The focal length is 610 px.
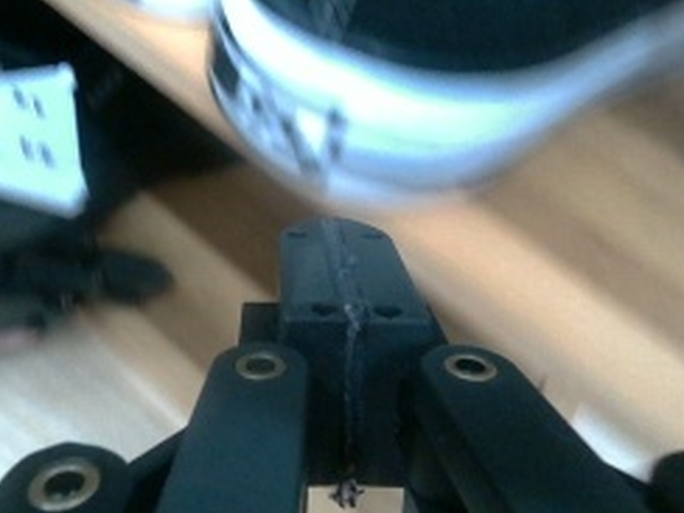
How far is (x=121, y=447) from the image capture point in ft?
0.868

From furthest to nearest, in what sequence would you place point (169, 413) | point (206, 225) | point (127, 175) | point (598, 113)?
point (206, 225) > point (127, 175) > point (169, 413) > point (598, 113)

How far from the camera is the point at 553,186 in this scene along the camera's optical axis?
0.155 metres

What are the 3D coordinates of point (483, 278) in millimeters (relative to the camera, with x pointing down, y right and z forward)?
(4, 28, 126)

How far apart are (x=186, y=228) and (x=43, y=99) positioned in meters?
0.152

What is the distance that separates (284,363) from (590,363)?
0.072m

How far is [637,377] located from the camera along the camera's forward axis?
4.82 inches

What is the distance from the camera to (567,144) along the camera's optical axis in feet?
0.547

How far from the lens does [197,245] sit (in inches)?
13.16

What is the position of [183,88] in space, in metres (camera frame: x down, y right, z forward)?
(-0.039, -0.037, 0.137)

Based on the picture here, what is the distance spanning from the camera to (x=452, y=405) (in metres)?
0.068

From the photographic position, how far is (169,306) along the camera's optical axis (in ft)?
1.010

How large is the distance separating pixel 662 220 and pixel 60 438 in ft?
0.797

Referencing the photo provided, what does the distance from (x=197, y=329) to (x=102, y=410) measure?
0.061 meters

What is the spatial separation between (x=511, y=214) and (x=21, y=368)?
23.3 centimetres

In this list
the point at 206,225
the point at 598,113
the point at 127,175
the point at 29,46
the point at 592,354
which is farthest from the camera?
the point at 206,225

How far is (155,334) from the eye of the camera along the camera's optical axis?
11.72 inches

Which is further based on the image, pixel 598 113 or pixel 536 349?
pixel 598 113

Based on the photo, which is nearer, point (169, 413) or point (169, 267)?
point (169, 413)

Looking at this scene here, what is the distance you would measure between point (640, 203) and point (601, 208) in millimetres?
12

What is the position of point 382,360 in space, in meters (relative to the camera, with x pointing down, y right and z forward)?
(0.014, 0.005, 0.081)

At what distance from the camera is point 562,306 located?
0.127 meters

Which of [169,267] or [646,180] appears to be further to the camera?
[169,267]
